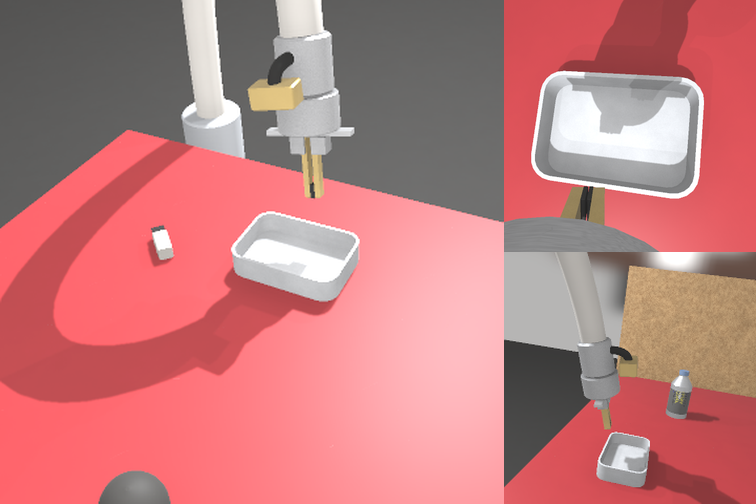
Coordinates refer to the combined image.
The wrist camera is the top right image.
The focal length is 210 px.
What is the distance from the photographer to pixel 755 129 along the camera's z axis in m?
0.187

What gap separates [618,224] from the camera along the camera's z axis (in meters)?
0.180

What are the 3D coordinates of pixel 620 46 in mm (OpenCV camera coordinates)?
(-9, -76, 200)

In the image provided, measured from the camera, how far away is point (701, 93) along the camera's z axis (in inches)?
6.40

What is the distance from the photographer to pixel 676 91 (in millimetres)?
190

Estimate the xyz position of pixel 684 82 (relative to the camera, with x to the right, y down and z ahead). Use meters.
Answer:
(0.041, -0.033, 0.165)

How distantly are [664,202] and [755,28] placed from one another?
17.0 centimetres

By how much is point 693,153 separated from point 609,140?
7.0cm

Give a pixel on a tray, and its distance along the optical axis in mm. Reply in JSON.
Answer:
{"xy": [620, 132], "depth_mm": 187}

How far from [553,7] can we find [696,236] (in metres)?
0.252

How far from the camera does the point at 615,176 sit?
0.182 metres

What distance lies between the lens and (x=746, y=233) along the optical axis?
0.178 meters

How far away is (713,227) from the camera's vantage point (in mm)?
179

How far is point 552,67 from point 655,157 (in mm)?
131

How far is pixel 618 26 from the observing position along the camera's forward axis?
0.664ft
